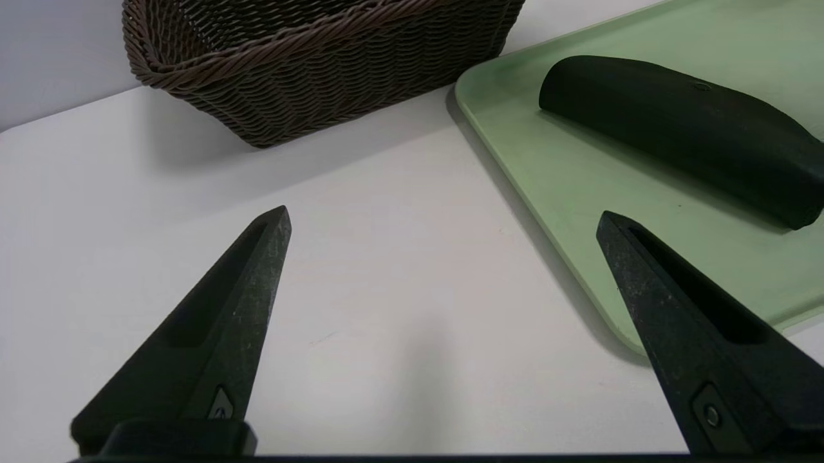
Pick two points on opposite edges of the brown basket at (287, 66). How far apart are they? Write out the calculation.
Physical size ≈ 23.6 cm
Edges: (133, 73), (460, 73)
Size in the image = 460 - 133 = 327 px
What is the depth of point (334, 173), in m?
0.319
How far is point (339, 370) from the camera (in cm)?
23.2
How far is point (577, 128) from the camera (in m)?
0.308
